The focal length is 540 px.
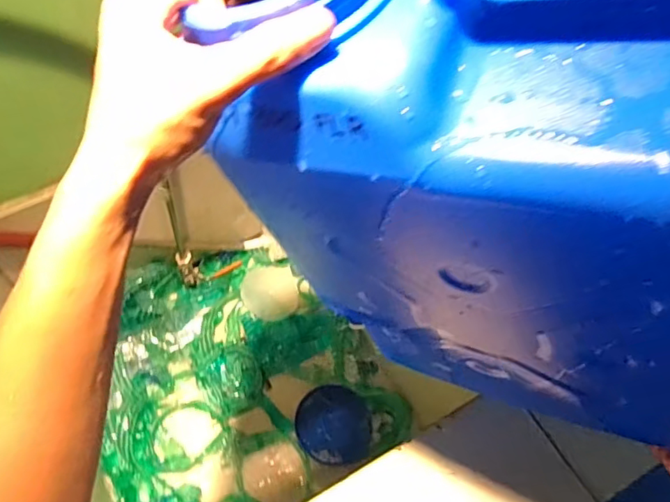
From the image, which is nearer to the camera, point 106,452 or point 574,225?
point 574,225

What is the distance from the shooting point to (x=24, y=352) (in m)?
0.218

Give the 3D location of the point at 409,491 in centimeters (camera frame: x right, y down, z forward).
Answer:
(7.2, 24.1, 56.6)

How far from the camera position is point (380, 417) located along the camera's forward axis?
3.080ft

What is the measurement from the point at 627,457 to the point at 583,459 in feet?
0.136

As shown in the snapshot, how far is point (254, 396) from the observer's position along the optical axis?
947 mm

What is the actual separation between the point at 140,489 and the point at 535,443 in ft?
1.937

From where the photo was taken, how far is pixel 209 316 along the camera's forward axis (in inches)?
38.44

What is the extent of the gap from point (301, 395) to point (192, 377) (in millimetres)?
197

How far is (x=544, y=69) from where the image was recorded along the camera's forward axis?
239mm

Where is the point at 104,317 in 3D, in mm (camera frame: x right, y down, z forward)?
(-107, 31, 241)

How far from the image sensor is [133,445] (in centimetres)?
85.9

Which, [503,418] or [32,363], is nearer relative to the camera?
[32,363]

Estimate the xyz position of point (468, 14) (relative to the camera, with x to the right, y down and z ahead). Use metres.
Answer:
(0.061, -0.110, 0.251)

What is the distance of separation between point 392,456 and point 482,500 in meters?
0.093

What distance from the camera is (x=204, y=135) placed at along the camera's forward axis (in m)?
0.240

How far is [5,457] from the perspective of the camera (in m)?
0.208

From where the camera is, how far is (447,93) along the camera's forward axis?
24.2 centimetres

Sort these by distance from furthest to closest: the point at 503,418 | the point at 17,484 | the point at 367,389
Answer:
1. the point at 367,389
2. the point at 503,418
3. the point at 17,484

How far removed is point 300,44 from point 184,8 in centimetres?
6.3

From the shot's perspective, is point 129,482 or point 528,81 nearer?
point 528,81

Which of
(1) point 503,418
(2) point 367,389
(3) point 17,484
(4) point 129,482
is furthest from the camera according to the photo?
(2) point 367,389

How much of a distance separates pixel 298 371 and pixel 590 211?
2.647 feet
